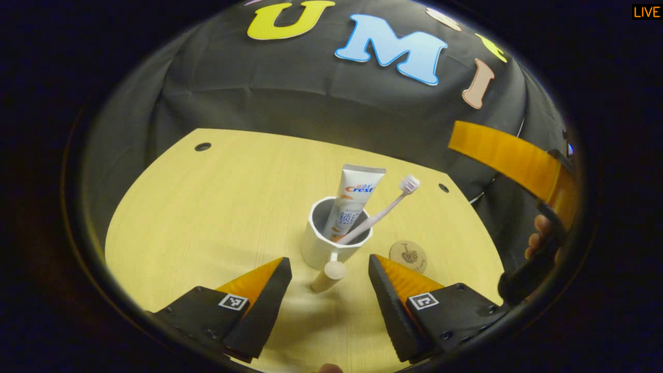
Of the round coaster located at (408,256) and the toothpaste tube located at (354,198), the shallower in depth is the toothpaste tube.
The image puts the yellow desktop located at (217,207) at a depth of 0.258 m.
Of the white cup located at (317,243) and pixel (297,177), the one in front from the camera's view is the white cup located at (317,243).
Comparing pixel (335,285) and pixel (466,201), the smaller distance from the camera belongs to pixel (335,285).
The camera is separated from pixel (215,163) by 0.347 m.
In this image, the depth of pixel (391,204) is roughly 0.177 m.
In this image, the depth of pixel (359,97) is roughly 0.484 m.
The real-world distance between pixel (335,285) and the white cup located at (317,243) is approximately 0.101 m.
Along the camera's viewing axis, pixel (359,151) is 0.613 m out.
